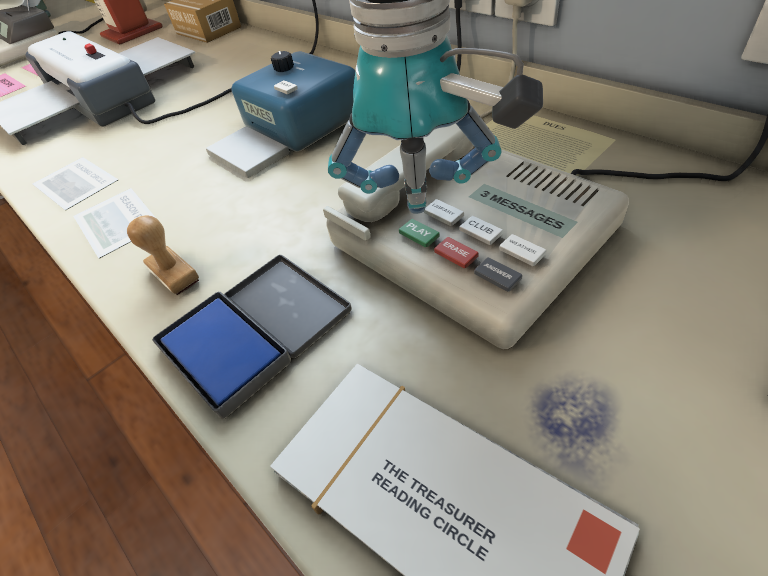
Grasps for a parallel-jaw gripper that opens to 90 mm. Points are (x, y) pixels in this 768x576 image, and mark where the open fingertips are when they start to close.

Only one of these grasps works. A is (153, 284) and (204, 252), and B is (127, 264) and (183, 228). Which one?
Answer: B

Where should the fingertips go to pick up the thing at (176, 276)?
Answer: [[129, 259], [177, 229]]

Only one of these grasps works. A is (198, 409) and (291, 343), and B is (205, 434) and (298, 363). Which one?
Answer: A

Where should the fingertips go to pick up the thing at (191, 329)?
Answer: [[174, 381], [263, 323]]

